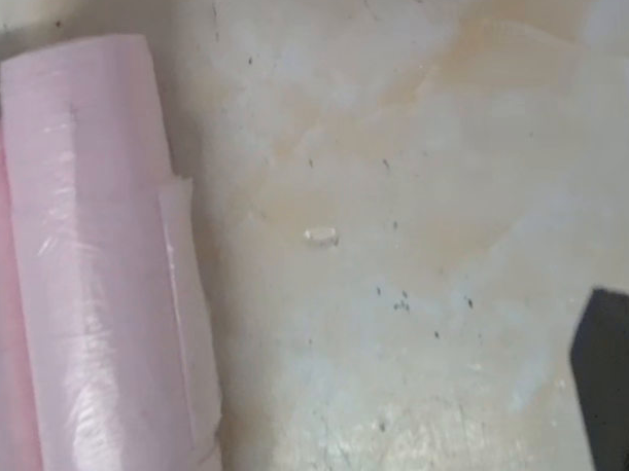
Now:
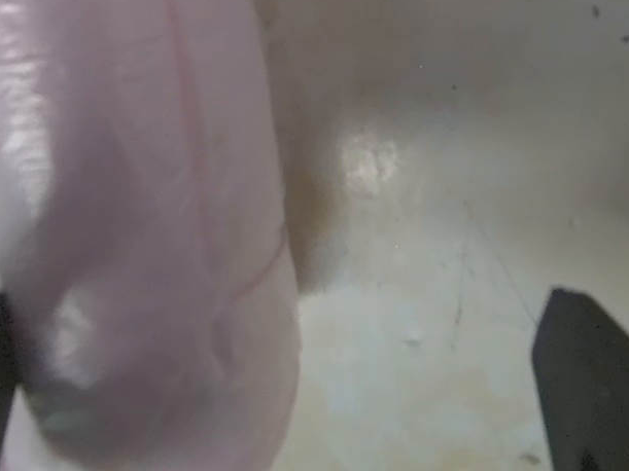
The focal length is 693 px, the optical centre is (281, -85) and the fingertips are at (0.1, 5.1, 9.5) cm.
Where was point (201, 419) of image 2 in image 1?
out of view
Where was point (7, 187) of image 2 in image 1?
[71, 411]
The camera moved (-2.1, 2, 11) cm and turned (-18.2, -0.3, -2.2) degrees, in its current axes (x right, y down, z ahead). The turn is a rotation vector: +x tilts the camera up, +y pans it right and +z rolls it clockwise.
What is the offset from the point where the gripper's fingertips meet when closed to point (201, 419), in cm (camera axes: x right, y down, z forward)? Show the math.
Same point in image 1: out of view, so can't triangulate
Estimated depth ~ 9.1 cm
Right of the camera ~ -1.1 cm
Down from the camera ~ 6.2 cm
Offset = (right, down, depth) - fingertips = (-1.1, 6.2, 9.1) - (0.1, 5.1, 9.5) = (-1.2, 1.1, -0.4) cm
Between the fingers? yes
